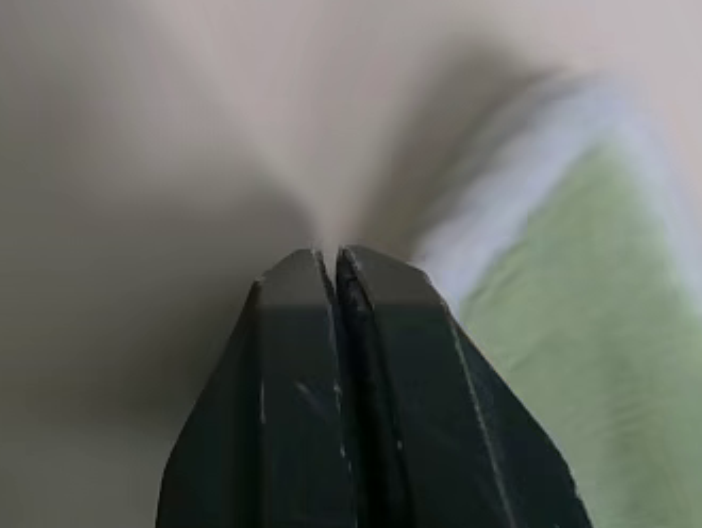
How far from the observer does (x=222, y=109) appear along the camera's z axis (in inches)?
4.02

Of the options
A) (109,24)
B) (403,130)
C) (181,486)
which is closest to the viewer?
(181,486)

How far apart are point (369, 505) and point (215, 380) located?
0.016 meters

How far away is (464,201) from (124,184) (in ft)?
0.160

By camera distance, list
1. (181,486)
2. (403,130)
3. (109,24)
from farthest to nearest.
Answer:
(403,130)
(109,24)
(181,486)

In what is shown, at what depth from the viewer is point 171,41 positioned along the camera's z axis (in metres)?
0.098

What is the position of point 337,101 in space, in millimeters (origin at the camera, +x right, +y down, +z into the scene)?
(-2, -23, 116)

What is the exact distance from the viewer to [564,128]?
13.2cm

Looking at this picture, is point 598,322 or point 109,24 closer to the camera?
point 109,24

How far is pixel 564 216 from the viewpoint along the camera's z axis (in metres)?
0.127

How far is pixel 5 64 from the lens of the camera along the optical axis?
0.081 m

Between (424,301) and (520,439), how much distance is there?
0.051ft

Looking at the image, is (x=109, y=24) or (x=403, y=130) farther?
(x=403, y=130)

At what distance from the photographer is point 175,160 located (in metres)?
0.096

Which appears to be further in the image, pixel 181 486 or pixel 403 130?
pixel 403 130

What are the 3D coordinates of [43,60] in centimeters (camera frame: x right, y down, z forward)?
(-3.2, -2.1, 8.5)

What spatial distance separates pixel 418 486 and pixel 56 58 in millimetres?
57

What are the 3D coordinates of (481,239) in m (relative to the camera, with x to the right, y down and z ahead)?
(0.017, -0.003, 0.117)

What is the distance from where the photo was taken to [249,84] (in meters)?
0.106

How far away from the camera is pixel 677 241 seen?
15.0 centimetres

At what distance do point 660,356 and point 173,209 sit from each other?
8.6 centimetres

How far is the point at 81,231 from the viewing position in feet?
0.281
